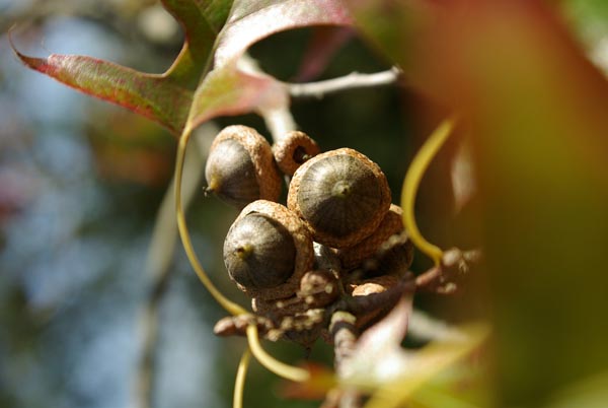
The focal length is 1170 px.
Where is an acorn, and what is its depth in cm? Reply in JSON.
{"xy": [339, 197], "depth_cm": 15.4}
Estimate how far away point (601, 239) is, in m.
0.094
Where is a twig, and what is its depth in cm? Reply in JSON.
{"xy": [343, 83], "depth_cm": 21.3}
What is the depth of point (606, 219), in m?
0.094
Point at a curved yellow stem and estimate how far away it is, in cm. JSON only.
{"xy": [186, 234], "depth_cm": 15.8}
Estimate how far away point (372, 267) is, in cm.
15.7
